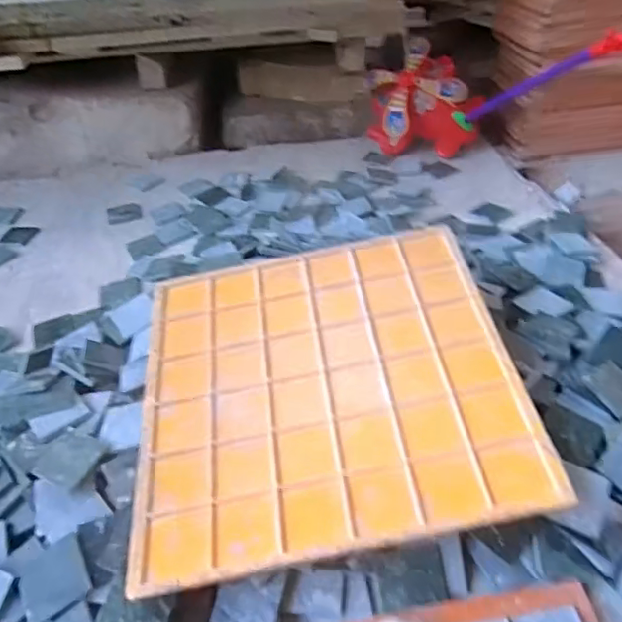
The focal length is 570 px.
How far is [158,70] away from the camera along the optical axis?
1.077 meters

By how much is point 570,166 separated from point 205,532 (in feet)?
2.919

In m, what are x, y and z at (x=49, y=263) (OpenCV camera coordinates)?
(-0.399, -0.073, 0.893)

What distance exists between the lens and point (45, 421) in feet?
1.892

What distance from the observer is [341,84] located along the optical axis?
1221mm

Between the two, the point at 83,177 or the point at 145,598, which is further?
the point at 83,177

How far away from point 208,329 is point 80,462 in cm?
17.0

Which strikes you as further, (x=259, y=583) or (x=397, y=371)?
(x=397, y=371)

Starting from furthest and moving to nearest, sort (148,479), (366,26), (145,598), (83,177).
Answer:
1. (83,177)
2. (366,26)
3. (148,479)
4. (145,598)

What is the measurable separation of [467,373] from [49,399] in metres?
0.426

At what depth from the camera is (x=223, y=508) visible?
465 millimetres

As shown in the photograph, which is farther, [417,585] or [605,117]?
[605,117]

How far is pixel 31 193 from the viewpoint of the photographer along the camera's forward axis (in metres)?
1.079

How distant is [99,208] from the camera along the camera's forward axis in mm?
1010

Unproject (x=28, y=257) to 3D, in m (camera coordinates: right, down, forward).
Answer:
(-0.440, -0.085, 0.912)

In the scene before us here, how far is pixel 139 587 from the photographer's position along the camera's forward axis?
17.16 inches

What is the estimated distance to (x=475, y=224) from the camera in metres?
0.836

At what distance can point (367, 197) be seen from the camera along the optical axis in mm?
922

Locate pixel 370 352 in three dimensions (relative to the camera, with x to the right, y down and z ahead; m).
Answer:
(0.057, 0.039, 0.538)

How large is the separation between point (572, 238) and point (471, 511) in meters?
0.500

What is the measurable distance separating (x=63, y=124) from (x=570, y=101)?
0.973 metres

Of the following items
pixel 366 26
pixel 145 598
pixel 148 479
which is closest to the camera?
pixel 145 598

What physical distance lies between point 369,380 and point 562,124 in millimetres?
831
